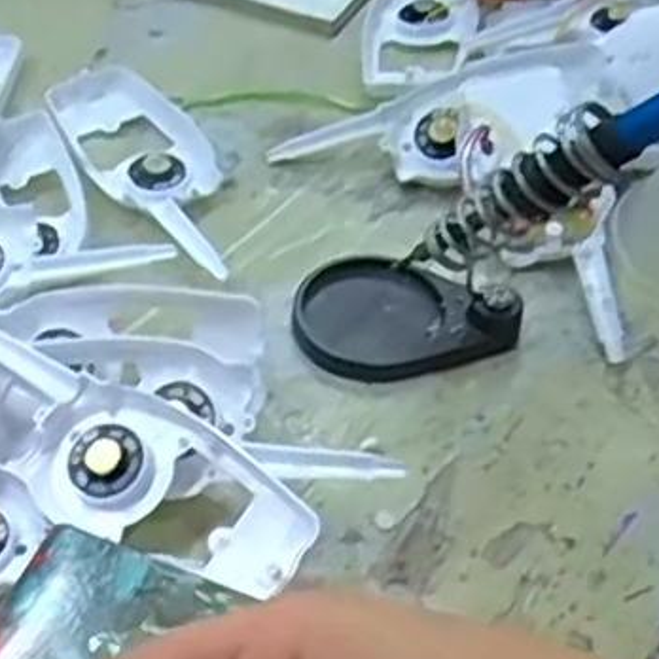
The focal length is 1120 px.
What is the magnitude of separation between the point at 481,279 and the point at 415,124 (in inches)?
4.03

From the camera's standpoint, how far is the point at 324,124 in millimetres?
595

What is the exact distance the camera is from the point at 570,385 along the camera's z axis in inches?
18.64

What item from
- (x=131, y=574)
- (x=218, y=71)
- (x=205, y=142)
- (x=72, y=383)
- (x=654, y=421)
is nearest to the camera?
(x=131, y=574)

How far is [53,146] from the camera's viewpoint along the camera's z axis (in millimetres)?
547

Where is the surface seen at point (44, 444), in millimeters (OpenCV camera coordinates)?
(-104, 42, 403)

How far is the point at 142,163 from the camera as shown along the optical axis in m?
0.55

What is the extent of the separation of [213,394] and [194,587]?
13.1 cm

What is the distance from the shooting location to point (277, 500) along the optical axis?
0.38 metres

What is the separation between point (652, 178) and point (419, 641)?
1.314ft

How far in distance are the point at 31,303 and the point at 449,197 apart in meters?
0.22

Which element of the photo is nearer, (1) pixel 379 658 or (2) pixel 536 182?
(1) pixel 379 658

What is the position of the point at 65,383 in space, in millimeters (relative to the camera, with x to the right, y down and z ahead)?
(-98, 20, 412)

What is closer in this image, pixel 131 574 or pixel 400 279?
pixel 131 574

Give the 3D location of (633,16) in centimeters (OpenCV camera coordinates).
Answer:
(15.2, -15.7, 59.5)

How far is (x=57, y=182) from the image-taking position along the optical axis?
547mm

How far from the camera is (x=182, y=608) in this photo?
284mm

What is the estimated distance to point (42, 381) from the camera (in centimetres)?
41.5

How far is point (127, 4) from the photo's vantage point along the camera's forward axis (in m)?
0.69

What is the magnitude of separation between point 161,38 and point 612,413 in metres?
0.34

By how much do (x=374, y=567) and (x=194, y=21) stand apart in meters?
0.38

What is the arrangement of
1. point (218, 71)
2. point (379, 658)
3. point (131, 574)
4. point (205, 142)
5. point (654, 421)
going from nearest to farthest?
point (379, 658) → point (131, 574) → point (654, 421) → point (205, 142) → point (218, 71)

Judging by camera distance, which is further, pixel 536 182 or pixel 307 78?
pixel 307 78
